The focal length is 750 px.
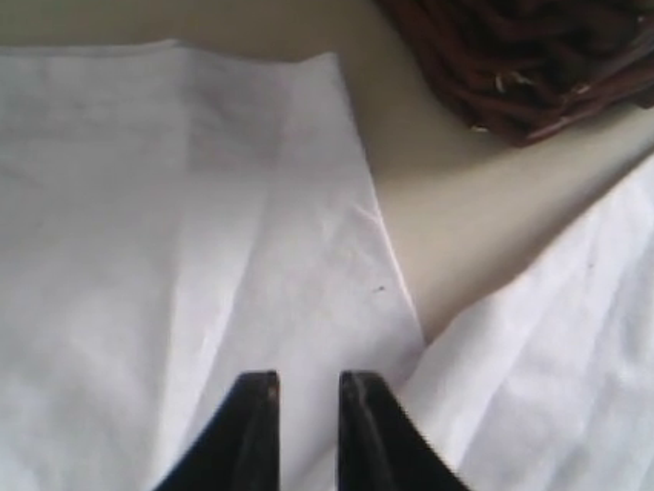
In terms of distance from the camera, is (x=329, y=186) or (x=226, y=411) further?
(x=329, y=186)

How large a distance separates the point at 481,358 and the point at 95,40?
0.135m

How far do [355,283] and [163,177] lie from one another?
5.7cm

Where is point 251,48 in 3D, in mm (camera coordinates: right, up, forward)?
(-22, 57, 215)

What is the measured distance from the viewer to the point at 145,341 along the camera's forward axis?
0.181 meters

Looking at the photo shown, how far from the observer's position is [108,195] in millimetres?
193

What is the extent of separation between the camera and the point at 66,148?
0.196 meters

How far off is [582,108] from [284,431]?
110 mm

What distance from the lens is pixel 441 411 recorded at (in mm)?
183

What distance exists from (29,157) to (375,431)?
0.447 feet

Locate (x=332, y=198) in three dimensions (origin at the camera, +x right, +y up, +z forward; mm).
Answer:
(1, 12, 200)

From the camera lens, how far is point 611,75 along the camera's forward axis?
182 millimetres

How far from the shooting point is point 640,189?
214mm

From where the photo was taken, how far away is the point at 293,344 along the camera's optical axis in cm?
18.5

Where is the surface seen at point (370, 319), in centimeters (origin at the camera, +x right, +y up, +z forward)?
(1.1, -1.9, 19.0)

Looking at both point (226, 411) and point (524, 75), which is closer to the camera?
point (226, 411)

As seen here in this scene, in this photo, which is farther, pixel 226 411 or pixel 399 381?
pixel 399 381

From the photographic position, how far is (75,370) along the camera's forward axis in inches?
6.93

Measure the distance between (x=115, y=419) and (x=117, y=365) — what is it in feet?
0.040

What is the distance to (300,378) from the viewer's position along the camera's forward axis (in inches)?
7.19

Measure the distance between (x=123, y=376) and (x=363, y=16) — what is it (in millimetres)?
124
